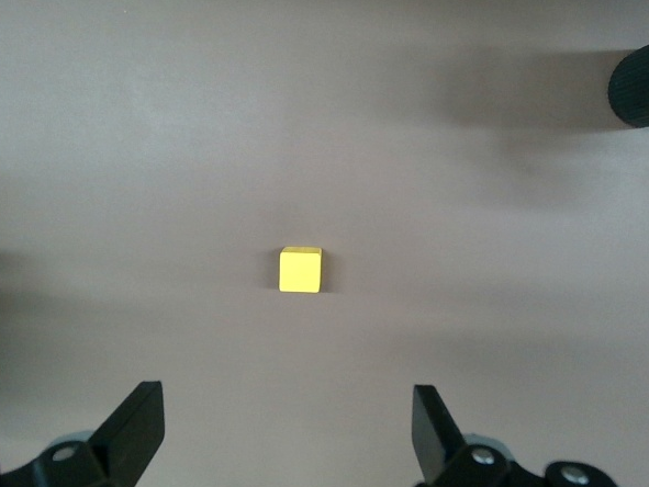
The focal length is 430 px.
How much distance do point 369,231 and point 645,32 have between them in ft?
1.362

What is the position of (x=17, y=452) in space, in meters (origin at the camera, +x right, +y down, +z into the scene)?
(-0.460, 0.313, 0.628)

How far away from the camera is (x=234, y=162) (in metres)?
0.557

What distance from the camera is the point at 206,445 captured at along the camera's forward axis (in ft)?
2.026

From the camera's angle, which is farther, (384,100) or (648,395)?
(648,395)

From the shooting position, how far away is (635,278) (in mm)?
563

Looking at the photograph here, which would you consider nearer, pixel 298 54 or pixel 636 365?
pixel 298 54

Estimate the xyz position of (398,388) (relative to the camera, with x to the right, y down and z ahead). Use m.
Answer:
(0.103, 0.204, 0.595)

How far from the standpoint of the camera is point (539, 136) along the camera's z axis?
0.541 meters

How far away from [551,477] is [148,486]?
69.3 centimetres

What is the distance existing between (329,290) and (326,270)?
0.091 feet

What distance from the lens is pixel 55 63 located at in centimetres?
54.4

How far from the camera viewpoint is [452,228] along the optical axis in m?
0.561

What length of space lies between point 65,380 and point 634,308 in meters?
0.800

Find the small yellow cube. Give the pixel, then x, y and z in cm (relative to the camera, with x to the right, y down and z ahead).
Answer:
(300, 270), at (-2.9, 3.3, 51.9)

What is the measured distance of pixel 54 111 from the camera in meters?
0.553

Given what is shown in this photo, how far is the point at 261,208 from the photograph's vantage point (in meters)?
0.565
